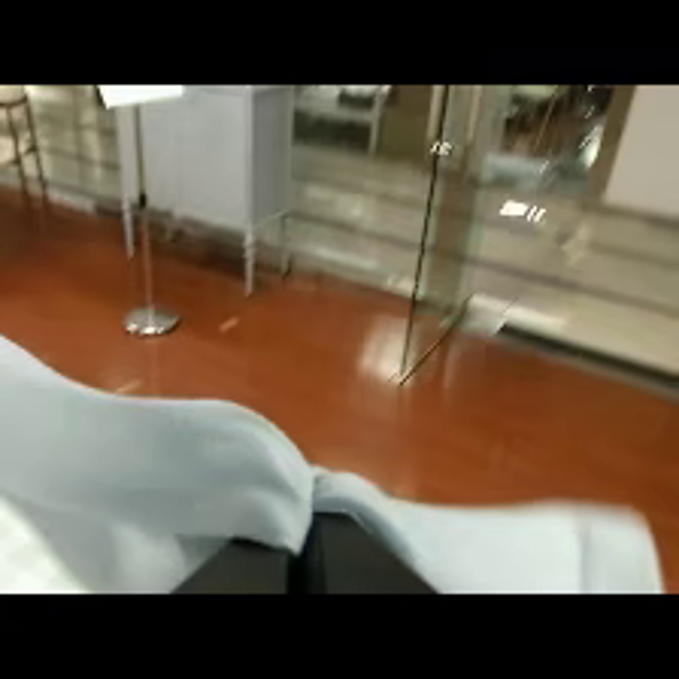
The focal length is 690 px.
Query: Using depth, how far is the point at (x=256, y=571) from the point at (x=231, y=553), in mm? A rough figure will do. Just the number.
Result: 10
Query: How far away does the point at (x=231, y=553) sit from the point where this was shot, in mm? A rough figure will do. Just the number.
Result: 149
Query: Tell me how far into the scene the point at (x=256, y=571) sits, measured from the camera. Measure in mm. A rough figure will do. Just the number.
Result: 141
